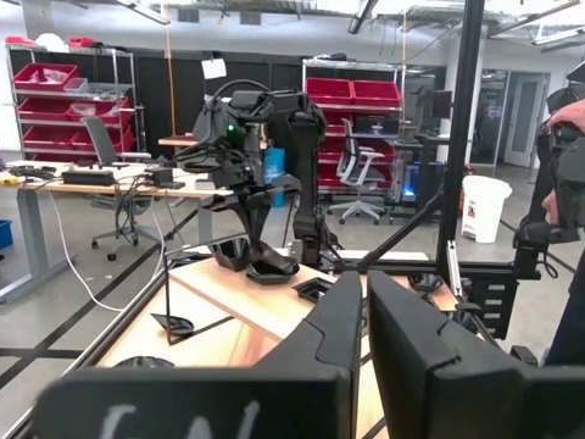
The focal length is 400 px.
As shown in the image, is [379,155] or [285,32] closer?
[379,155]

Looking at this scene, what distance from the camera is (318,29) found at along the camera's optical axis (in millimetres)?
4675

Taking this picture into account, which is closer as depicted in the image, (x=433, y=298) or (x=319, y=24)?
(x=433, y=298)

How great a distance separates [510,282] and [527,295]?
197.7cm

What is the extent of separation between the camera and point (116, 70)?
4543 millimetres

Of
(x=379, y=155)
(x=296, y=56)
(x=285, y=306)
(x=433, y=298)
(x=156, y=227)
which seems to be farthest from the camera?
(x=296, y=56)

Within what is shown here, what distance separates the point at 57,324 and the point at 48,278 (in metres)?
0.65

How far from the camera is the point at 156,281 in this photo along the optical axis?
961 mm

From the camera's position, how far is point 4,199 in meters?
4.02

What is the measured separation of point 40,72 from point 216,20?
1.99m

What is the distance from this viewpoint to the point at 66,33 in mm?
4733

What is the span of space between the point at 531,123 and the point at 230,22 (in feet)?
12.95

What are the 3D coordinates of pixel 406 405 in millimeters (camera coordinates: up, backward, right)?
(-35, -71, 21)

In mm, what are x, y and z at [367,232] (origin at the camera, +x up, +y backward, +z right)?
(-124, -3807, 738)

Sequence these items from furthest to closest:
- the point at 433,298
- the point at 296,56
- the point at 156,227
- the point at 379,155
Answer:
the point at 296,56
the point at 379,155
the point at 156,227
the point at 433,298

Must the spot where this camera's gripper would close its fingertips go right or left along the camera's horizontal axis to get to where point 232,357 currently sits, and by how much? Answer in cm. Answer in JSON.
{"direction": "left", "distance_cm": 12.6}

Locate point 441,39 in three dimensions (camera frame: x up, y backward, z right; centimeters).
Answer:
(218.5, -463.4, 181.5)

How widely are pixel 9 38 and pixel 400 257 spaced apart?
5277 mm

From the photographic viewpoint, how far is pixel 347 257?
1101mm

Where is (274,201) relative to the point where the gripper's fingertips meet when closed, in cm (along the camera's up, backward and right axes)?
(5.4, -65.8, -5.2)

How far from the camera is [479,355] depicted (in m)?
0.06

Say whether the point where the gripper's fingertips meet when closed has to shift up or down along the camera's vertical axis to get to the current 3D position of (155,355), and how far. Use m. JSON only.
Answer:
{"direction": "down", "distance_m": 0.220}

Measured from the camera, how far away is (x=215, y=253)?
72.5cm

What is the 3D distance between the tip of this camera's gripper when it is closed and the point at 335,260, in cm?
97.8

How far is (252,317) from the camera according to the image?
569 millimetres

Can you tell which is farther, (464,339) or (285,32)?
(285,32)

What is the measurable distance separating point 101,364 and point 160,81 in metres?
4.53
